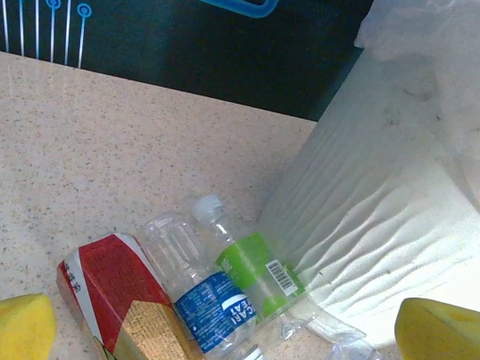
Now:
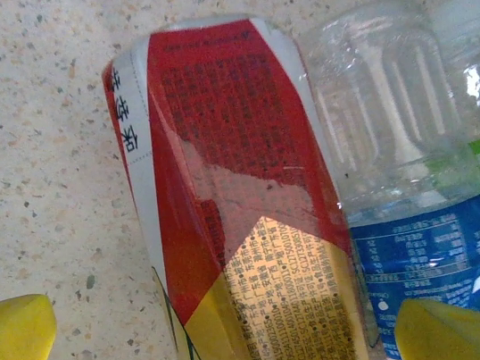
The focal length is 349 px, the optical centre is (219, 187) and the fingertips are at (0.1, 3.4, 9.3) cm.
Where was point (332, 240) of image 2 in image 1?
[161, 303]
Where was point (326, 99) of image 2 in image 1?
[152, 253]
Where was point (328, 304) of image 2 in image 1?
[165, 325]
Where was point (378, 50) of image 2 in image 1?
[165, 231]
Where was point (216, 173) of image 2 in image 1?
[113, 290]
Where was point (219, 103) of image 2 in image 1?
[109, 265]
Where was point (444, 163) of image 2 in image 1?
[198, 265]
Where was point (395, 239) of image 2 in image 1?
[189, 298]
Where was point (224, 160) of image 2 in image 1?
[115, 285]
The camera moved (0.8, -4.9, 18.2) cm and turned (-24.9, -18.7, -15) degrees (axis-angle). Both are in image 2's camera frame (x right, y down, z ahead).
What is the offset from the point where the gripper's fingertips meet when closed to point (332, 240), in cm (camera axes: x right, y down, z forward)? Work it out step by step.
Same point in image 1: (161, 303)
Lens distortion: small
Corrected for the turn = (161, 303) rotated by (24.9, 18.7, 15) degrees = (269, 144)
Parallax in y = 144 - 240 = -96 px
Pixels from centre = 144 - 187 = -43 px
Depth = (focal length · move down - pixels from centre · move ahead) / parallax = (349 · (-4.9) - (-43) · 18.2) / (-96) = (-1710.1 - (-782.6)) / (-96) = -927.5 / (-96) = 9.7 cm
Right of the camera = (x - centre x) · depth / focal length = (332 - 219) · 9.7 / 349 = 3.1 cm
Down from the camera = (y - centre y) · depth / focal length = (240 - 187) · 9.7 / 349 = 1.5 cm
From the fingertips = (right, down, depth) - fingertips = (3.1, 1.5, 9.7) - (0.1, 3.4, 9.3) = (3.0, -1.9, 0.4) cm
Between the fingers? maybe
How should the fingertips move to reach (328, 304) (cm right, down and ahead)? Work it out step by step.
Same point in image 1: (165, 325)
Lens distortion: small
Corrected for the turn = (165, 325) rotated by (24.9, 18.7, 15) degrees = (268, 164)
Parallax in y = 164 - 304 = -140 px
Pixels from centre = 164 - 187 = -23 px
Depth = (focal length · move down - pixels from centre · move ahead) / parallax = (349 · (-4.9) - (-23) · 18.2) / (-140) = (-1710.1 - (-418.6)) / (-140) = -1291.5 / (-140) = 9.2 cm
Right of the camera = (x - centre x) · depth / focal length = (328 - 219) · 9.2 / 349 = 2.9 cm
Down from the camera = (y - centre y) · depth / focal length = (304 - 187) · 9.2 / 349 = 3.1 cm
From the fingertips = (right, down, depth) - fingertips = (2.9, 3.1, 9.2) - (0.1, 3.4, 9.3) = (2.8, -0.3, -0.1) cm
Between the fingers? maybe
